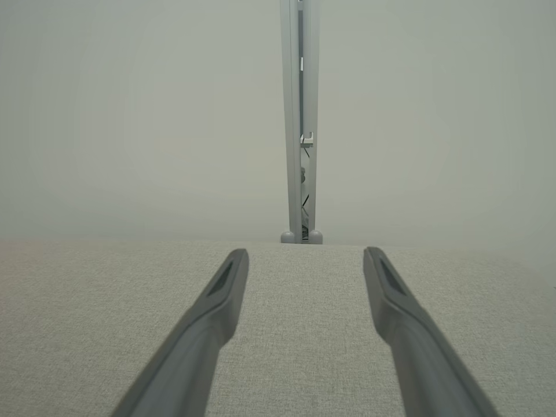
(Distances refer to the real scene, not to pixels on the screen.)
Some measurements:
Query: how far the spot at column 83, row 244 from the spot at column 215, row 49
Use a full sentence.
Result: As the crow flies, the spot at column 83, row 244 to the spot at column 215, row 49 is 18.4 in.
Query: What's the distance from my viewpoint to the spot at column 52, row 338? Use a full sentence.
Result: In this image, the depth of the spot at column 52, row 338 is roughly 11.7 in.
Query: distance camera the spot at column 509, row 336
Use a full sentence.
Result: In camera coordinates, the spot at column 509, row 336 has a depth of 10.4 in.
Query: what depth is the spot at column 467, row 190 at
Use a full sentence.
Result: The estimated depth of the spot at column 467, row 190 from the camera is 26.8 in.
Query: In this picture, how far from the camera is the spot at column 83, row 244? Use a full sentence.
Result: Judging by eye, the spot at column 83, row 244 is 20.4 in from the camera.
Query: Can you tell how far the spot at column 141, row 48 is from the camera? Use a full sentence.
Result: Looking through the camera, the spot at column 141, row 48 is about 25.9 in away.
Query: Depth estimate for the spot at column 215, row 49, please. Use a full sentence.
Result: Relative to the camera, the spot at column 215, row 49 sits at a depth of 25.3 in.
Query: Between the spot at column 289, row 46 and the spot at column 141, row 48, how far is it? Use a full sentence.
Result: Measured point to point, the spot at column 141, row 48 and the spot at column 289, row 46 are 12.6 in apart.
